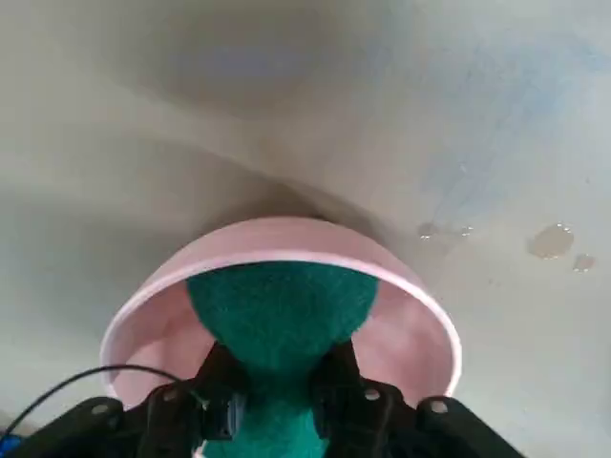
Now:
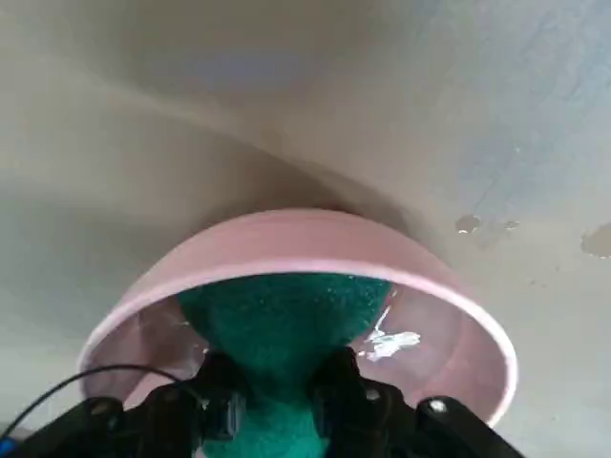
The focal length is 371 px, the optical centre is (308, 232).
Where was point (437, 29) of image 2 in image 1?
[391, 75]
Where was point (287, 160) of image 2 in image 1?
[275, 177]
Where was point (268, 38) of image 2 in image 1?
[259, 82]
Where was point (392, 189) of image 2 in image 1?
[363, 201]
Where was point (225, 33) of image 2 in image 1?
[225, 78]
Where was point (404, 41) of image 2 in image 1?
[366, 84]
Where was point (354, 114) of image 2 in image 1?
[329, 140]
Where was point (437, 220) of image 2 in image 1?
[402, 227]
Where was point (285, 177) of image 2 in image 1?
[274, 191]
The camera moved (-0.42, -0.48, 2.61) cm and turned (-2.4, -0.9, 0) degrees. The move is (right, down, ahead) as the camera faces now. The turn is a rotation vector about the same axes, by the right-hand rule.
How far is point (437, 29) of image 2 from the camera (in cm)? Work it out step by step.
Match in image 1: (391, 75)
Lens distortion: small
Corrected for the turn = (391, 75) rotated by (2.4, 0.9, 0) degrees = (399, 56)
Disparity in x = 399 - 437 = -38 px
Pixels from centre = 399 - 308 = 91 px
Depth = (focal length * move right - pixels from centre * move ahead) / disparity = (371 * (-0.42) - 91 * 2.61) / (-38) = (-155.82 - 237.51) / (-38) = -393.33 / (-38) = 10.4 cm
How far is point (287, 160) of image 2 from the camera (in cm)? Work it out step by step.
Match in image 1: (275, 177)
Lens distortion: small
Corrected for the turn = (275, 177) rotated by (2.4, 0.9, 0) degrees = (281, 161)
Disparity in x = 281 - 287 = -6 px, too small to triangulate
Depth: about 12.6 cm
